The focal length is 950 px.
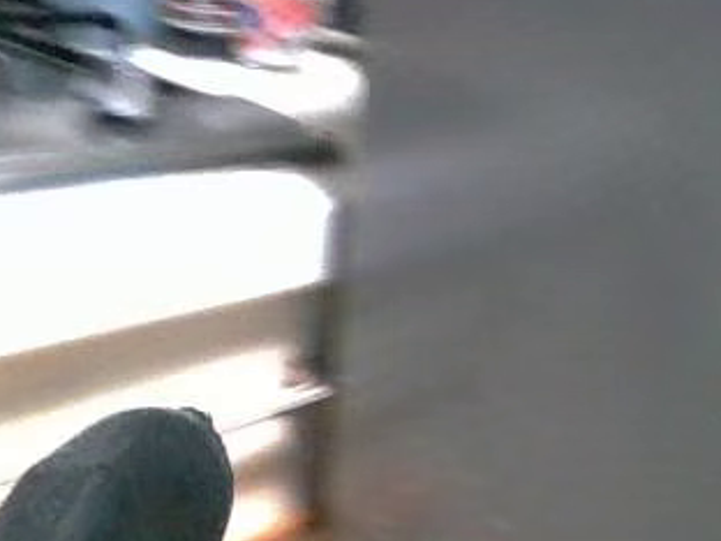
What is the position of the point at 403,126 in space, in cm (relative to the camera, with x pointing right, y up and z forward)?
(1.5, 4.8, 32.3)

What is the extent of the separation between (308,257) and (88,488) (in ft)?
1.012

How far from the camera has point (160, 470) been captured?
0.273 ft

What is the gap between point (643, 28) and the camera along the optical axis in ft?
0.826

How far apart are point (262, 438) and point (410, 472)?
7.9 centimetres

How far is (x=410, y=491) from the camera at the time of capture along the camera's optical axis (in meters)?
0.356

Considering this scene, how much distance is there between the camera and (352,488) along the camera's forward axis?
0.381m

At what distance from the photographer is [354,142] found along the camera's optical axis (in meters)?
0.341

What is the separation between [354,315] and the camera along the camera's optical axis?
1.179 feet

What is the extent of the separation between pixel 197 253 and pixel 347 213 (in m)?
0.056

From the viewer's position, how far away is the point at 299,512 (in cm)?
41.0

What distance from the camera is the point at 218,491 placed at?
99mm

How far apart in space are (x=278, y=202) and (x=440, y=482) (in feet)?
0.394

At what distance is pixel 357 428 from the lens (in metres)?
0.372

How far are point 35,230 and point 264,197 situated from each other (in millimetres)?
84

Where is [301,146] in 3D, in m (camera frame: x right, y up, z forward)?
(-0.023, 0.048, 0.386)

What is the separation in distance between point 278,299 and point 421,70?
0.396 ft

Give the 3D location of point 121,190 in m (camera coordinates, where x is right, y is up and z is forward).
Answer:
(-0.080, 0.026, 0.325)
